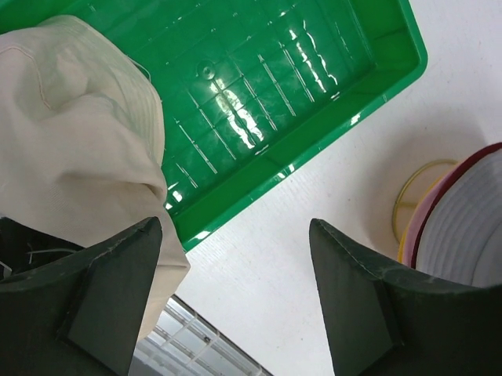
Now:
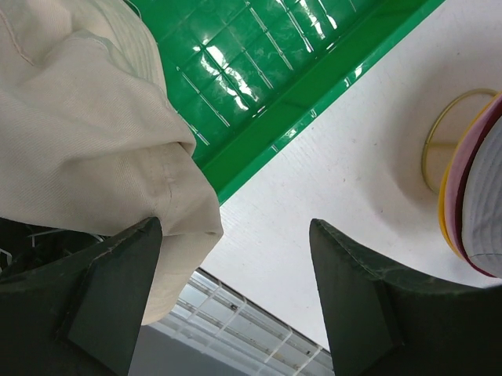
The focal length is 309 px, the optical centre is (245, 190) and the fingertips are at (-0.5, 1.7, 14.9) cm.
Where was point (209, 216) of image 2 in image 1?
[178, 254]
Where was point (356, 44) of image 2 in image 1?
[332, 114]
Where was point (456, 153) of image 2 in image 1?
[417, 210]
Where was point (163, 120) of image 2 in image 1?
[143, 164]
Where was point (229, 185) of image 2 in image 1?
[211, 224]
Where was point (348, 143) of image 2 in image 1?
[324, 197]
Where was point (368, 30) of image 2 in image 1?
[342, 104]
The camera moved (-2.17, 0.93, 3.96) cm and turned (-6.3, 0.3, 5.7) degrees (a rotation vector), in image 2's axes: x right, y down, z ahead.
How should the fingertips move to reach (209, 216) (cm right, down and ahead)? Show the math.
Same point in image 1: (178, 254)
Lens distortion: small
Corrected for the turn = (178, 254) rotated by (6.3, -0.3, -5.7) degrees = (182, 226)
Parallax in x = 182 − 209 = -27 px
Pixels from centre = 182 − 245 = -63 px
Depth = (focal length × move right − pixels from centre × move ahead) ÷ parallax = (309 × (-2.17) − (-63) × 3.96) ÷ (-27) = (-670.53 − (-249.48)) ÷ (-27) = -421.05 ÷ (-27) = 15.6 cm
Right of the camera = (x − centre x) × depth ÷ focal length = (209 − 245) × 15.6 ÷ 309 = -1.8 cm
Down from the camera = (y − centre y) × depth ÷ focal length = (216 − 190) × 15.6 ÷ 309 = 1.3 cm
Offset = (right, down, depth) − fingertips = (-1.8, 1.3, 15.6) − (-0.5, 1.7, 14.9) = (-1.3, -0.4, 0.7) cm
Between the fingers? maybe
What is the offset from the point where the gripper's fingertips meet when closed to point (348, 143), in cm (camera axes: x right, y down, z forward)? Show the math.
Same point in image 1: (324, 197)
Lens distortion: small
Corrected for the turn = (324, 197) rotated by (6.3, -0.3, -5.7) degrees = (321, 155)
Parallax in x = 321 − 348 = -27 px
Pixels from centre = 321 − 245 = 76 px
Depth = (focal length × move right − pixels from centre × move ahead) ÷ parallax = (309 × (-2.17) − 76 × 3.96) ÷ (-27) = (-670.53 − 300.96) ÷ (-27) = -971.49 ÷ (-27) = 36.0 cm
Right of the camera = (x − centre x) × depth ÷ focal length = (348 − 245) × 36.0 ÷ 309 = 12.0 cm
Down from the camera = (y − centre y) × depth ÷ focal length = (143 − 190) × 36.0 ÷ 309 = -5.5 cm
Offset = (right, down, depth) − fingertips = (12.0, -5.5, 36.0) − (-0.5, 1.7, 14.9) = (12.5, -7.2, 21.1) cm
Between the fingers? no
